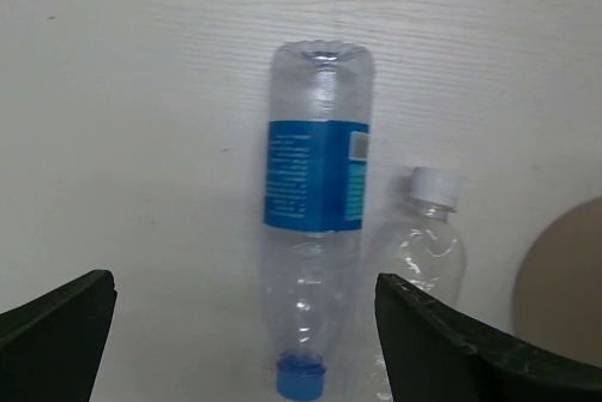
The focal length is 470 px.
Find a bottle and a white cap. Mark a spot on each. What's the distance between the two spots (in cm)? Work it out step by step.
Bottle: pixel (321, 81), depth ≈ 26.7 cm
White cap: pixel (437, 186), depth ≈ 28.4 cm
Offset in the image plane ≈ 9.3 cm
Depth offset = 28.4 − 26.7 = 1.7 cm
Distance = √(offset in the image plane² + depth offset²) = √(9.3² + 1.7²) = 9.5 cm
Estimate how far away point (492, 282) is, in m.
0.334
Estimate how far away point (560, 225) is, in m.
0.323
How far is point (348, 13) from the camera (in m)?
0.315
